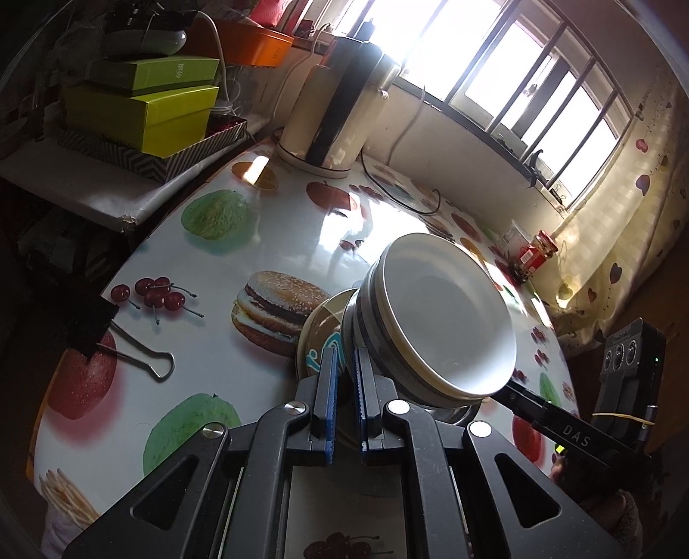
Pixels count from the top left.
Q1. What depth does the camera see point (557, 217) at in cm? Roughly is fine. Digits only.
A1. 64

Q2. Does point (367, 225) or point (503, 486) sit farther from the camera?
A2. point (367, 225)

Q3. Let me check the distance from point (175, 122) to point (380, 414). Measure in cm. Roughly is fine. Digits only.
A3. 39

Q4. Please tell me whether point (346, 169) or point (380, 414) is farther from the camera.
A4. point (346, 169)

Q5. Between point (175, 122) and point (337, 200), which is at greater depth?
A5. point (337, 200)

